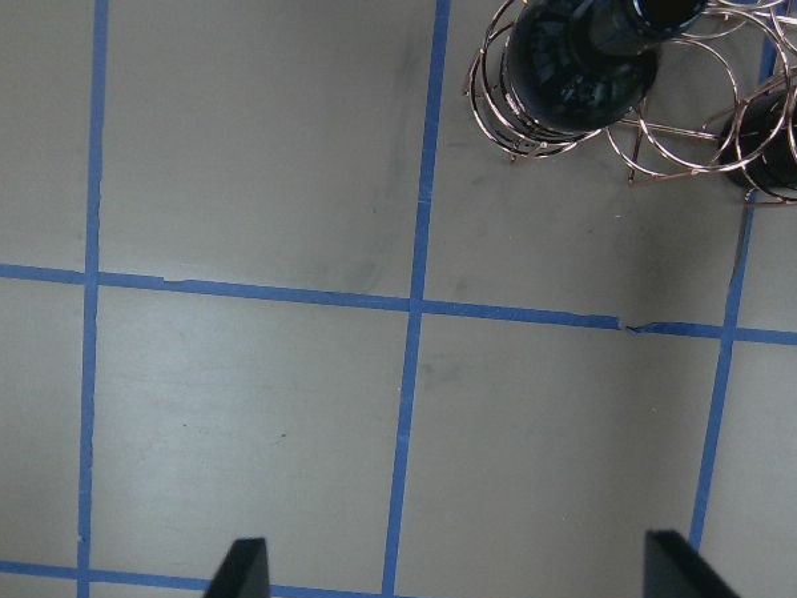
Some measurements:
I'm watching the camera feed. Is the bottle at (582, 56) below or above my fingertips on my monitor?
above
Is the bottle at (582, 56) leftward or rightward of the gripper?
right
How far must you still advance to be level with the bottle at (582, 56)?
around 11.8 centimetres
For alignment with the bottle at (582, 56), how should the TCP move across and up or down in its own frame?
right 6.3 centimetres and up 16.1 centimetres
